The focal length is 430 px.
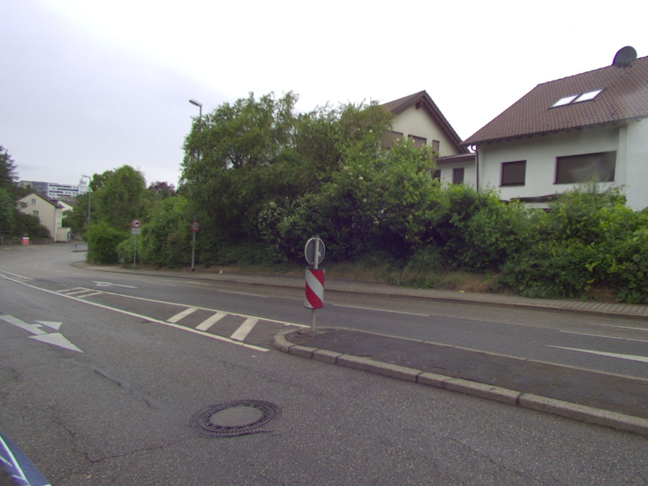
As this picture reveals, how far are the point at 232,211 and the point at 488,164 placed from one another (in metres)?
15.1

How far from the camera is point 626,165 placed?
59.6 feet

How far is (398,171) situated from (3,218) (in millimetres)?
91467

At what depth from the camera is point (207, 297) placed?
14.9 metres

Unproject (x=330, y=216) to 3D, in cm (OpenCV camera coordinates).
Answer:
(27, -109, 1849)

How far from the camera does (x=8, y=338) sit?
7.89m

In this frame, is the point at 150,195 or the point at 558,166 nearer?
the point at 558,166

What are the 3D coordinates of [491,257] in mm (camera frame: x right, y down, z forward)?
(5886, 488, 14790)

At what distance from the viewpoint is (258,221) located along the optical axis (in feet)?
72.5

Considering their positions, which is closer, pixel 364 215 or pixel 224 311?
pixel 224 311

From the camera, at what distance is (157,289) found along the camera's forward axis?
18586mm

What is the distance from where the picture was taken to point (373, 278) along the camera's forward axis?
17.4 metres

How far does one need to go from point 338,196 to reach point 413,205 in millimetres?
3078

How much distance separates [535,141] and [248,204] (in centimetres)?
1559

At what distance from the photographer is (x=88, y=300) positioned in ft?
44.8

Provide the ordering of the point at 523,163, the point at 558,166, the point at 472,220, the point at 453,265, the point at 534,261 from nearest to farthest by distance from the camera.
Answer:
the point at 534,261 < the point at 472,220 < the point at 453,265 < the point at 558,166 < the point at 523,163

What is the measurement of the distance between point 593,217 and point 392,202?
6.56 metres

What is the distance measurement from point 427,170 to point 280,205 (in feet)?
24.3

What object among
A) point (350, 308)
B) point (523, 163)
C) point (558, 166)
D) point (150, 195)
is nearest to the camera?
point (350, 308)

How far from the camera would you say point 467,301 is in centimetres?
1266

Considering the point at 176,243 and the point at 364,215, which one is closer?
the point at 364,215

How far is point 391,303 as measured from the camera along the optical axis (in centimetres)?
1314

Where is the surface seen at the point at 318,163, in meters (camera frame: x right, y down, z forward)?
(-0.25, -3.83, 21.25)
